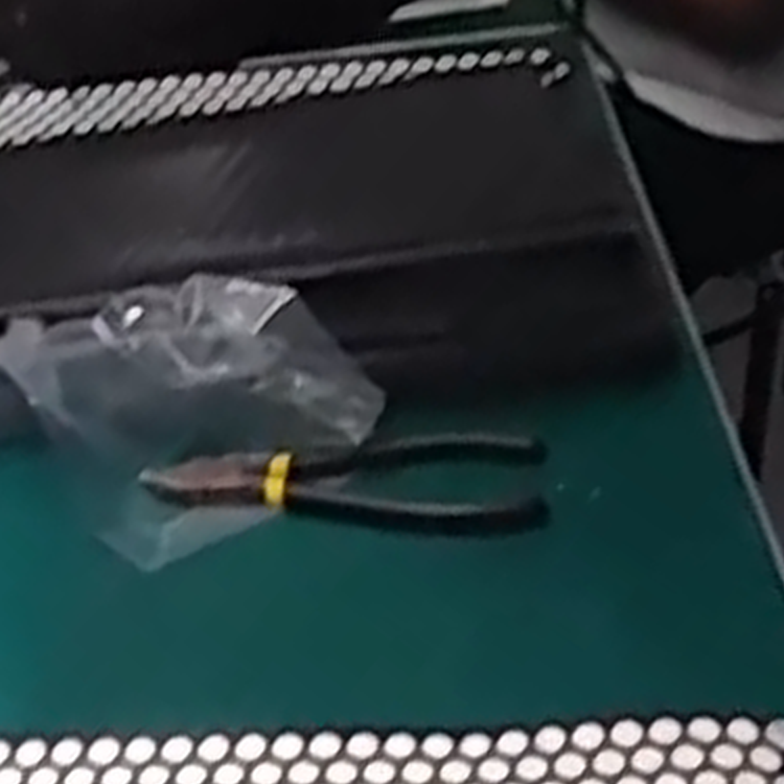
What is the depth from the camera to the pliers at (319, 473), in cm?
64.7
